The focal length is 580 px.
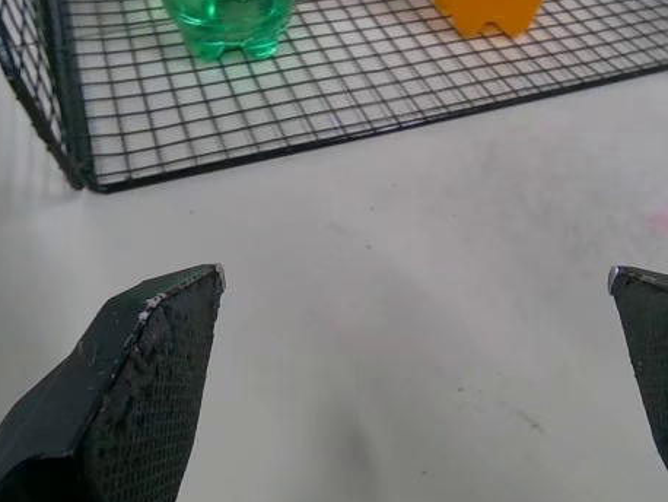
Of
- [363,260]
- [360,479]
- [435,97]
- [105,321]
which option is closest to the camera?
[105,321]

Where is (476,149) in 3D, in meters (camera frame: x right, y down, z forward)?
(0.059, -0.042, 0.236)

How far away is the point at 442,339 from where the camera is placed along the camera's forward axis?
0.582ft

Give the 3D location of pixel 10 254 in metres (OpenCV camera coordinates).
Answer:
(-0.106, 0.001, 0.193)

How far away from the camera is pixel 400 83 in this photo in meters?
0.264

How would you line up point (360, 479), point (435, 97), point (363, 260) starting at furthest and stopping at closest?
point (435, 97)
point (363, 260)
point (360, 479)

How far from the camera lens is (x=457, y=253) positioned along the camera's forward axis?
0.656ft

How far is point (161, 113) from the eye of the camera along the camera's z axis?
245 millimetres

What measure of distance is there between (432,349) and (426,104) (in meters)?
0.126

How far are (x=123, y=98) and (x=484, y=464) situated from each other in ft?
0.668

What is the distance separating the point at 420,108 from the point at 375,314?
0.112m

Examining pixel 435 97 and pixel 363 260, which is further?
pixel 435 97

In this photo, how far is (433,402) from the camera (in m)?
0.164

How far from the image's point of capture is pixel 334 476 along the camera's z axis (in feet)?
0.493

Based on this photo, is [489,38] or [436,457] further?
[489,38]

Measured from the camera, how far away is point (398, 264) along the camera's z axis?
0.196 meters

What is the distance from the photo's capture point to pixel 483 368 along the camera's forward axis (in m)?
0.171

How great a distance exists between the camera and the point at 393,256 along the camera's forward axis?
198 mm

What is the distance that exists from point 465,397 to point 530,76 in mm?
176

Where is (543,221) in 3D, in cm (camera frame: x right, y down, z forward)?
(7.8, -1.1, 21.2)

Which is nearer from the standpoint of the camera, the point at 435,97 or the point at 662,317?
the point at 662,317

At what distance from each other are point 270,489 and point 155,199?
11.4cm

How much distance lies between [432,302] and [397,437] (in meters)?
0.047
